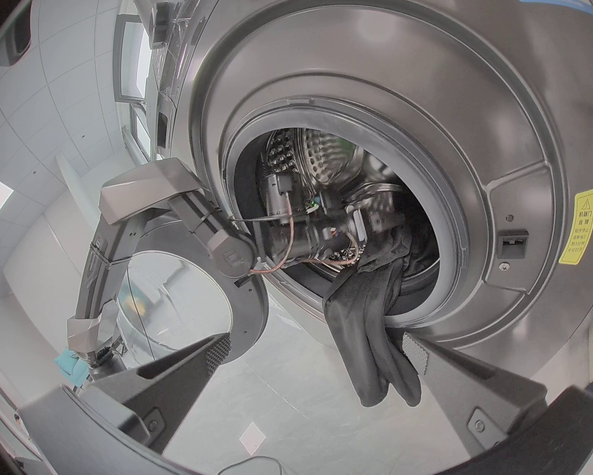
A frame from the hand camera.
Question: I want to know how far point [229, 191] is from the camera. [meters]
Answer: 0.27 m

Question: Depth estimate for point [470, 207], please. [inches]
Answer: 3 in

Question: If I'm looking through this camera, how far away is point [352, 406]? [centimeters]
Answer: 34 cm

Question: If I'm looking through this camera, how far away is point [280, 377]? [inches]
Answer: 20 in

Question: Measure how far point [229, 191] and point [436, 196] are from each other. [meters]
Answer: 0.26 m

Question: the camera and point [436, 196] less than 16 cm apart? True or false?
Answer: True

